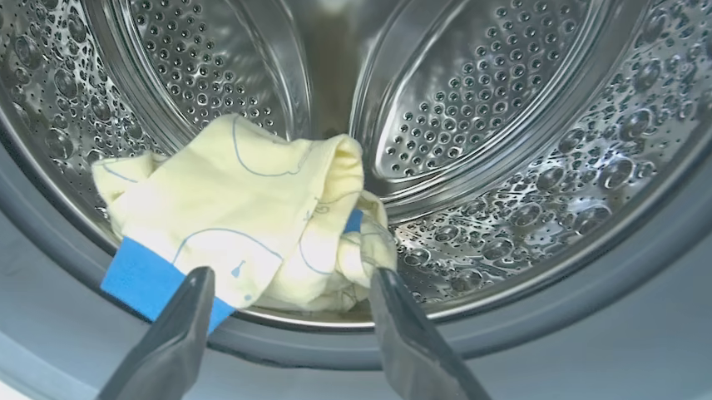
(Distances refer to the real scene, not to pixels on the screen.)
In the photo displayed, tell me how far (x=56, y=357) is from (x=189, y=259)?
6.6 centimetres

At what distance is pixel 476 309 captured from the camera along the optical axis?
0.640 feet

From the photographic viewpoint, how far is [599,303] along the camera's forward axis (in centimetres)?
16.1

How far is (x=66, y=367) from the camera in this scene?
13.5 centimetres

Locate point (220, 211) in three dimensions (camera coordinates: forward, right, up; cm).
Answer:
(19.2, -6.6, -0.6)

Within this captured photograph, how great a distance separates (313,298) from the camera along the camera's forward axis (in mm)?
200

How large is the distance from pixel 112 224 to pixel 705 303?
0.753 feet

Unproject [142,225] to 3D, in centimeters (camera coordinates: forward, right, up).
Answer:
(18.0, -10.1, -1.2)

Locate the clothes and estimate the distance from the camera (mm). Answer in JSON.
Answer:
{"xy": [243, 212], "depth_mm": 195}

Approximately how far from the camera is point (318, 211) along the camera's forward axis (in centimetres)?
20.8

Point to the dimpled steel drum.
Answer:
(509, 96)

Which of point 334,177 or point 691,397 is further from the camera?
point 334,177

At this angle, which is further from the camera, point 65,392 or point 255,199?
point 255,199

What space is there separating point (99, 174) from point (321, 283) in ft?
0.399

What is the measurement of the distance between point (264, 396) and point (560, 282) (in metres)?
0.134

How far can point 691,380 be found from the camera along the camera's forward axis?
125 mm

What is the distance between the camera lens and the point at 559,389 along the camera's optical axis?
150 mm

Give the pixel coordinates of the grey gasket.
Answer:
[676, 279]

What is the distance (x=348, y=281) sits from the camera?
0.691 ft
